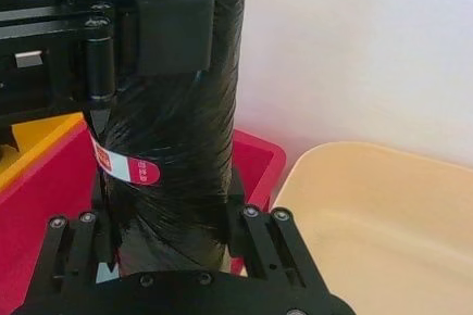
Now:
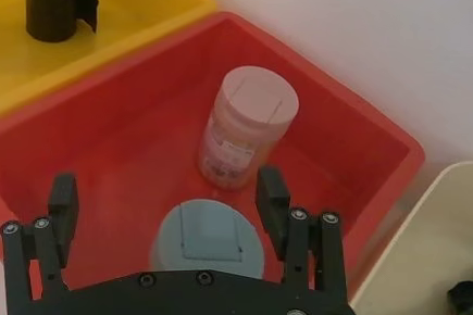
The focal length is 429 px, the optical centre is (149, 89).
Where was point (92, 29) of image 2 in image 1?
[14, 147]
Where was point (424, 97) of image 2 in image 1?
[275, 111]
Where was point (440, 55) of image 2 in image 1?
[267, 77]
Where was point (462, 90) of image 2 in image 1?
[294, 96]
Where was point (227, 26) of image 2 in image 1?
hidden
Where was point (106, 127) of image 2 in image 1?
[40, 225]
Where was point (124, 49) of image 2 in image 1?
[32, 157]
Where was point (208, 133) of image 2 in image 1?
hidden
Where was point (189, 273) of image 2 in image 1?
on the gripper
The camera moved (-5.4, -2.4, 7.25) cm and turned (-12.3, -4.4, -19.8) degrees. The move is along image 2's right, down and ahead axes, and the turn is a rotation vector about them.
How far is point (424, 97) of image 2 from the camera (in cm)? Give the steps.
In image 1: (275, 111)
Lens distortion: small
Without the rotation = (275, 111) rotated by (12.3, 4.4, 19.8) degrees = (312, 68)
Parallax in x = 312 - 424 = -112 px
Pixels from centre = 312 - 149 = 163 px
Depth = (focal length * move right - pixels from centre * move ahead) / parallax = (429 * (-5.4) - 163 * 7.25) / (-112) = (-2316.6 - 1181.75) / (-112) = -3498.35 / (-112) = 31.2 cm
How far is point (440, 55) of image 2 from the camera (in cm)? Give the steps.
In image 1: (267, 77)
Lens distortion: small
Without the rotation = (267, 77) rotated by (12.3, 4.4, 19.8) degrees = (319, 32)
Parallax in x = 319 - 440 = -121 px
Pixels from centre = 319 - 149 = 170 px
Depth = (focal length * move right - pixels from centre * move ahead) / parallax = (429 * (-5.4) - 170 * 7.25) / (-121) = (-2316.6 - 1232.5) / (-121) = -3549.1 / (-121) = 29.3 cm
